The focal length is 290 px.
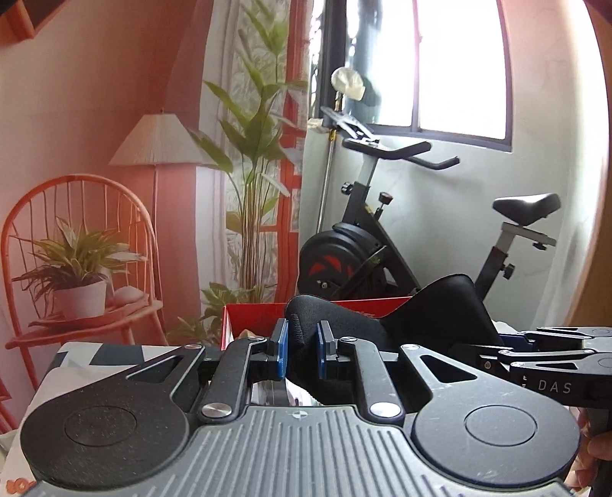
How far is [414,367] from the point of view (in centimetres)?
7.7

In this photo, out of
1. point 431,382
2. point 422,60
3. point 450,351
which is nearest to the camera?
point 431,382

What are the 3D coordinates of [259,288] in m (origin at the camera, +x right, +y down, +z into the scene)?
(-0.142, 0.100, 0.941)

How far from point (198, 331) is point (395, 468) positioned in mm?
858

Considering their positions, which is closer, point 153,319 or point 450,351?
point 450,351

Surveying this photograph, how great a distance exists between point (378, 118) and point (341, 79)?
30.6 centimetres

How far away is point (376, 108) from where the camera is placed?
143.1cm

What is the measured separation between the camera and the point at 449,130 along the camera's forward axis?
1.18 meters

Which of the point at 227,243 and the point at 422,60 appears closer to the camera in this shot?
the point at 227,243

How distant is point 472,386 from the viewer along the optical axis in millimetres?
62

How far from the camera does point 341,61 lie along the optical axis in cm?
145.7

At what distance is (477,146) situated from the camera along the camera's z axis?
0.97 meters

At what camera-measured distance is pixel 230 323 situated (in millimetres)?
393

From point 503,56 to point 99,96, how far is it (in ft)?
5.11

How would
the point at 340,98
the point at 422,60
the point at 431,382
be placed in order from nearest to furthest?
the point at 431,382
the point at 422,60
the point at 340,98

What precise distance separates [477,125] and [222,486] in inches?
58.88

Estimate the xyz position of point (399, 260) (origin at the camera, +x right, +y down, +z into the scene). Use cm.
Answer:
(37.1, 0.9, 104.3)

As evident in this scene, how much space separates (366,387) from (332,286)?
1.21 m

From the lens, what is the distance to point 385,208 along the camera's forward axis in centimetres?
135.3

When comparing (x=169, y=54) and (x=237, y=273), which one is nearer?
(x=169, y=54)

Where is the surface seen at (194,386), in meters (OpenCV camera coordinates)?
(-0.033, 0.039, 0.077)

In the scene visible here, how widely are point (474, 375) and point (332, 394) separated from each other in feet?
0.28

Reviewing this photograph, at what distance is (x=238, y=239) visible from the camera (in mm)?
828
